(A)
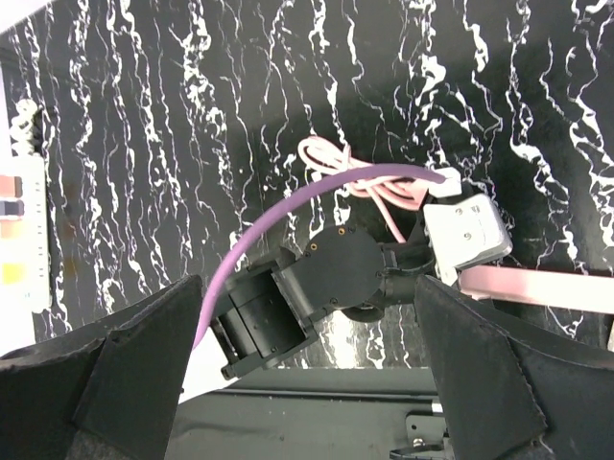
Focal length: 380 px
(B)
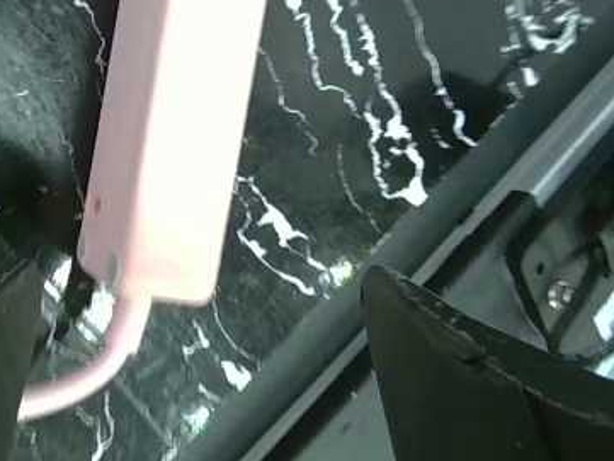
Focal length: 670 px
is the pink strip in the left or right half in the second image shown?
left
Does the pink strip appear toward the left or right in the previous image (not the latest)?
right
